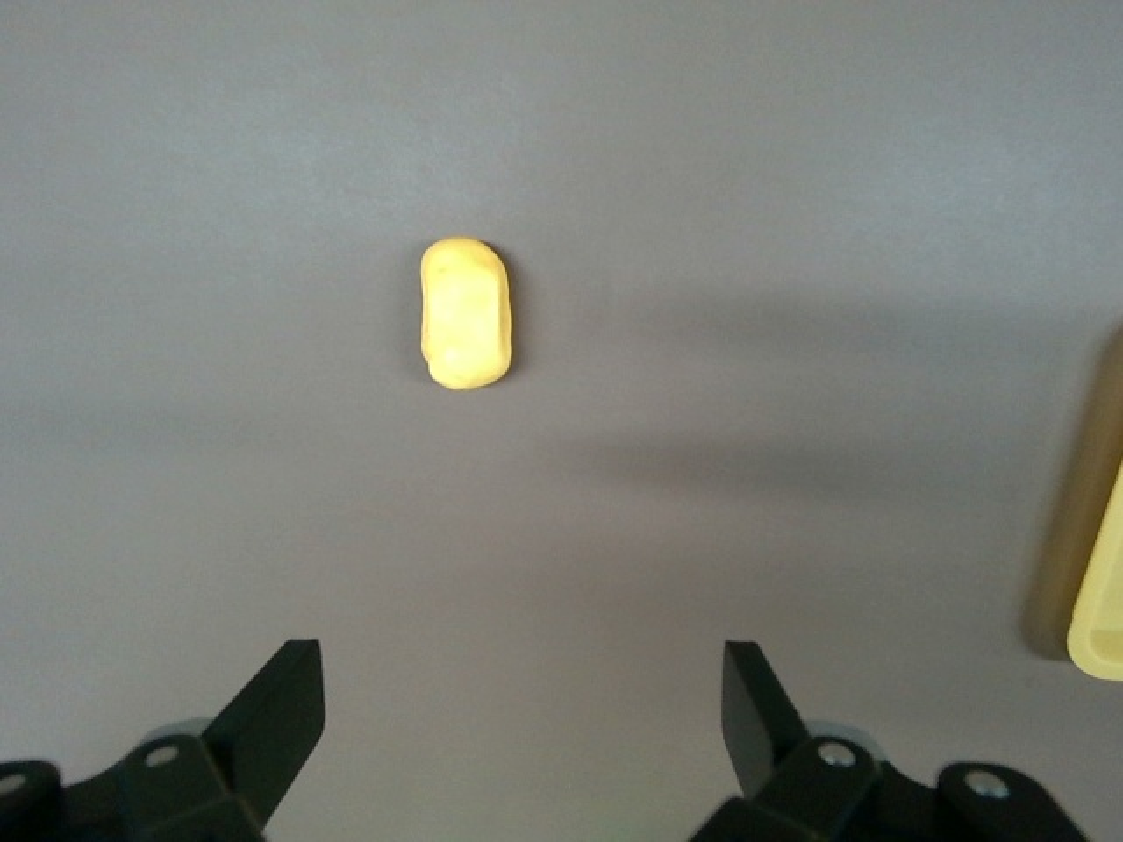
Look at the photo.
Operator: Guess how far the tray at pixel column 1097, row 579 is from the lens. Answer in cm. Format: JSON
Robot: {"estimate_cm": 44.7}
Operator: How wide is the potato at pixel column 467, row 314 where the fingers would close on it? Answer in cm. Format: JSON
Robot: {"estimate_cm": 5.3}
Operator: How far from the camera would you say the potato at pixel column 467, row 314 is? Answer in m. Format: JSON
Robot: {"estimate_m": 0.394}
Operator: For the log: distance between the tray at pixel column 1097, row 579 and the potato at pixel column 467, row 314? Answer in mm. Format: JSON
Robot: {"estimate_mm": 445}
